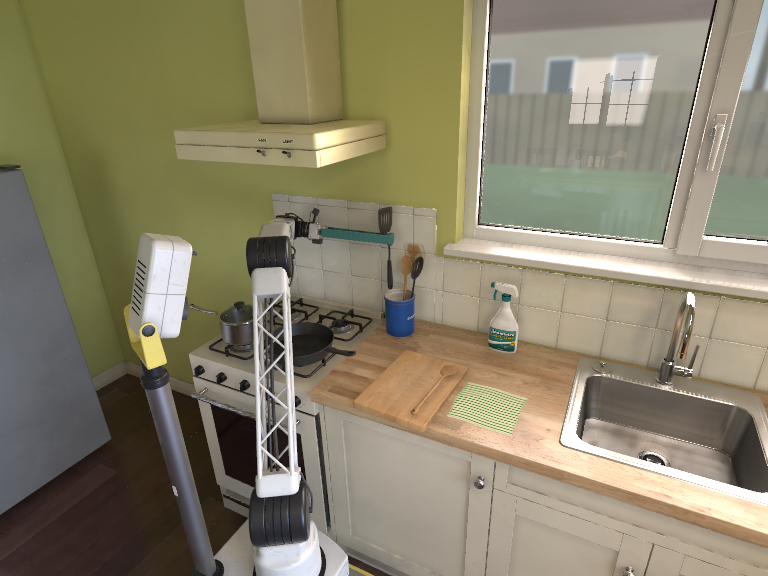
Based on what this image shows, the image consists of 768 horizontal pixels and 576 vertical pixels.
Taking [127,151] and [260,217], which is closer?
[260,217]

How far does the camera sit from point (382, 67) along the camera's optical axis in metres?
1.691

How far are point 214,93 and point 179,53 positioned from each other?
239 mm

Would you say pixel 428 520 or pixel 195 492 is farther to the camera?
pixel 428 520

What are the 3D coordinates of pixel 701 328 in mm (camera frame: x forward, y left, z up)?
(1526, -1031, -132)

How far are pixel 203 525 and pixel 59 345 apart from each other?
1579mm

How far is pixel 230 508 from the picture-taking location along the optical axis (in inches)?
85.83

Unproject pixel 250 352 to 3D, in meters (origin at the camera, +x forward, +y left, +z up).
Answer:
(1.856, 0.527, -0.255)

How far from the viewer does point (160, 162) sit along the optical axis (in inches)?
94.55

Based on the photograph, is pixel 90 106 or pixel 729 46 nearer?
pixel 729 46

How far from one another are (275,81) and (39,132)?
1826mm

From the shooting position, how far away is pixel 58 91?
256.0cm

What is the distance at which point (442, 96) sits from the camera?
1633 millimetres

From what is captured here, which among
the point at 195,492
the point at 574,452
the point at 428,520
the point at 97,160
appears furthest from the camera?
the point at 97,160

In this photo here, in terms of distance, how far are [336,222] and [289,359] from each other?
84.5 centimetres

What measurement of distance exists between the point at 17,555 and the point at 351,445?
1661 millimetres

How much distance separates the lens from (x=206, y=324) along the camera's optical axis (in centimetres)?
273.2

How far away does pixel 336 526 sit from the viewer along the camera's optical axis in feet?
6.118

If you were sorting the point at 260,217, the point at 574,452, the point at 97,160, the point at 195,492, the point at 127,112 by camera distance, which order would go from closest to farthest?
the point at 195,492
the point at 574,452
the point at 260,217
the point at 127,112
the point at 97,160

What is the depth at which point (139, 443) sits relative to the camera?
2.680 meters

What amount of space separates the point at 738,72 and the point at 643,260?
23.43 inches

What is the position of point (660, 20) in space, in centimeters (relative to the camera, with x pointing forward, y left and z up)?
(265.4, -156.2, 151.2)

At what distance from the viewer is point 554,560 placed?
55.97 inches
